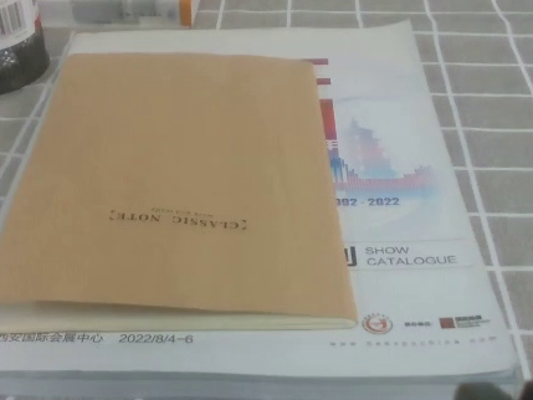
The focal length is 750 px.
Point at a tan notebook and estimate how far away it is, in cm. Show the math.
Position in the image: (174, 204)
Edges: (15, 193), (333, 190)
Apparent size = √((333 − 15)² + (193 − 190)²) = 318 px
Actual size ≈ 14.3 cm
Distance = focal length × actual size ÷ apparent size = 750 × 14.3 ÷ 318 = 33.7 cm
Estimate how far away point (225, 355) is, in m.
0.28
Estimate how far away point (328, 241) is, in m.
0.32
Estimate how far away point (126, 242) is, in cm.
30.7
